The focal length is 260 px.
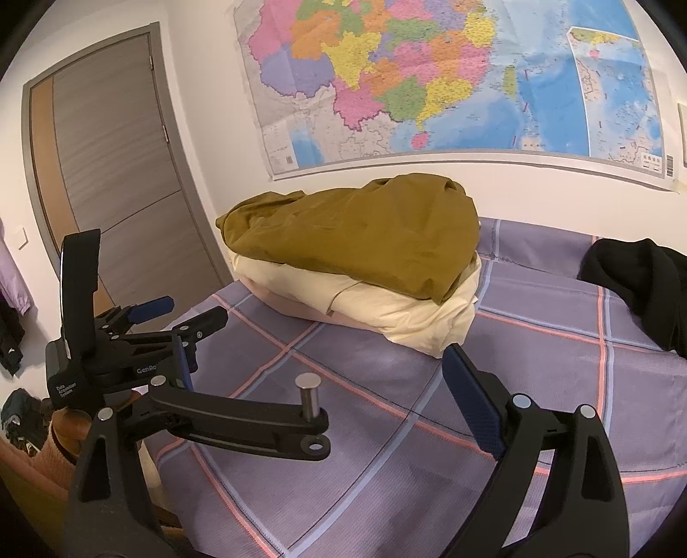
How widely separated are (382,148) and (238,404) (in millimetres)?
491

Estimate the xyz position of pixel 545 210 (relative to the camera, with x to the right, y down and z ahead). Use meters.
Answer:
(0.300, -0.105, 0.303)

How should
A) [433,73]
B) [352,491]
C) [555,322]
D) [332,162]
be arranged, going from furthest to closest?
1. [332,162]
2. [433,73]
3. [555,322]
4. [352,491]

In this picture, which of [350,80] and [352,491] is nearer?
[352,491]

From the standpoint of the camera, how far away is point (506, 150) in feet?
0.984

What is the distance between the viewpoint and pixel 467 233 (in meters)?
0.254

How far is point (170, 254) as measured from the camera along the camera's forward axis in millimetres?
1193

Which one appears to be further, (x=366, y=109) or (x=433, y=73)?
(x=366, y=109)

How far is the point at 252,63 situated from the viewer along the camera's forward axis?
1.707ft

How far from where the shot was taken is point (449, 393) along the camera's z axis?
0.669 feet

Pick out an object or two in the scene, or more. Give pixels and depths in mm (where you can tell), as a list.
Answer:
- black garment (644, 283)
- olive garment (365, 232): 282 mm
- grey door (116, 180)
- purple checked bedspread (537, 365): 194 mm

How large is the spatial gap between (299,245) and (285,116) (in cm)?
46.2

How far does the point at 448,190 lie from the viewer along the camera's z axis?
0.315 metres

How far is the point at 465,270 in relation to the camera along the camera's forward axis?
268 mm

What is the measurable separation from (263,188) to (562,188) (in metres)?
0.836

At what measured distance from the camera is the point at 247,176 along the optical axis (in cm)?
86.4

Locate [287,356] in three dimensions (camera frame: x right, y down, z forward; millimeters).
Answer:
(-68, 90, 301)

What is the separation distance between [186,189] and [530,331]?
150.6cm
